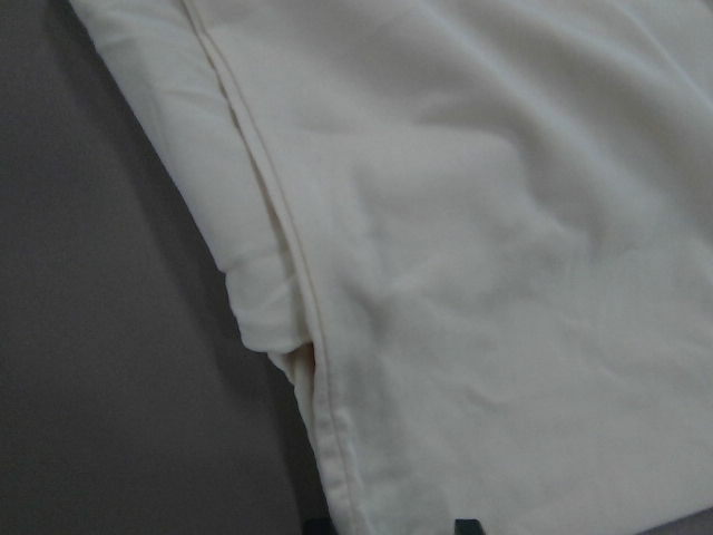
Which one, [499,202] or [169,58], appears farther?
[499,202]

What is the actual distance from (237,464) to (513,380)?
9.0cm

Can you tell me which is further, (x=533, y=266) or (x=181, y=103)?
(x=533, y=266)

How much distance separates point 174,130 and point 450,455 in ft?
0.410

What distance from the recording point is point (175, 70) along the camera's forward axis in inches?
5.79

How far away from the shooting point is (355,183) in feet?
0.517

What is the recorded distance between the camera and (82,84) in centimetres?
15.9

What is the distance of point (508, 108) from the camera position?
0.171 m

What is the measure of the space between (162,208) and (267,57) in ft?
0.187

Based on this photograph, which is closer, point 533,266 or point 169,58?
point 169,58

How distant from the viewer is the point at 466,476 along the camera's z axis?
0.524 ft

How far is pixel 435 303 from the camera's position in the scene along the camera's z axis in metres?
0.161

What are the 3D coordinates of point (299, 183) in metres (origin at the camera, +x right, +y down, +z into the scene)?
(-0.017, -0.025, 0.150)

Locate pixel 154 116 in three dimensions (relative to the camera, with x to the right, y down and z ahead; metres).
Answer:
(-0.057, -0.043, 0.145)

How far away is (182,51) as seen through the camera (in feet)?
0.490

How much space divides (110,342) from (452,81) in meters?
0.134

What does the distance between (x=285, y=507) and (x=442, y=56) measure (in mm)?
150

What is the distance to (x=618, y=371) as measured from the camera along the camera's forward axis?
0.582 feet

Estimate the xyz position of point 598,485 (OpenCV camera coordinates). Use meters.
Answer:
(0.079, 0.071, 0.170)

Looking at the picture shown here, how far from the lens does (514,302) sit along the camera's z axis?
6.78 inches

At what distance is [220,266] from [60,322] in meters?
0.050
